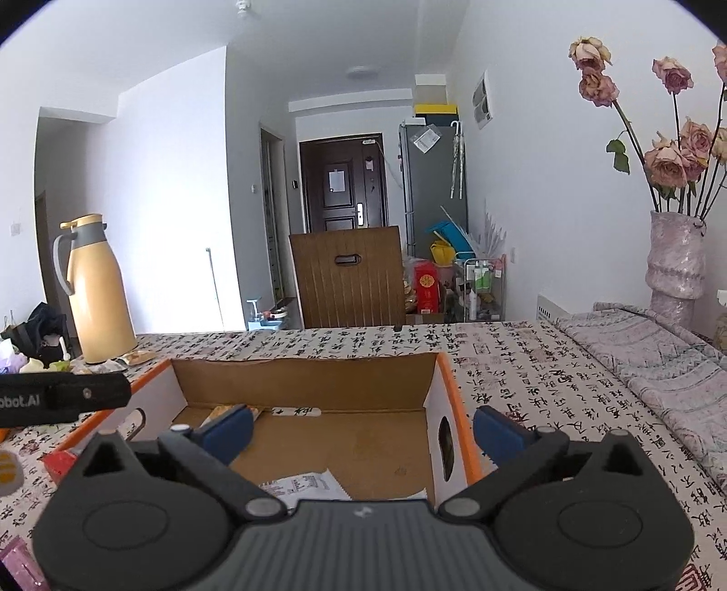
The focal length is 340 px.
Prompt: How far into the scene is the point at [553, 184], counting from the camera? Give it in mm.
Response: 1126 millimeters

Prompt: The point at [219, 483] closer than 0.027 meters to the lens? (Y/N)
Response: N

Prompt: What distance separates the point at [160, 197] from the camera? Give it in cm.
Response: 247.7 centimeters

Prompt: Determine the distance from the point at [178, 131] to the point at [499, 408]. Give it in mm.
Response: 3202 millimeters

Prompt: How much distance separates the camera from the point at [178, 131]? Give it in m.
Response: 2.273 meters

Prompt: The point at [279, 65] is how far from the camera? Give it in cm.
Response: 265.9 centimeters

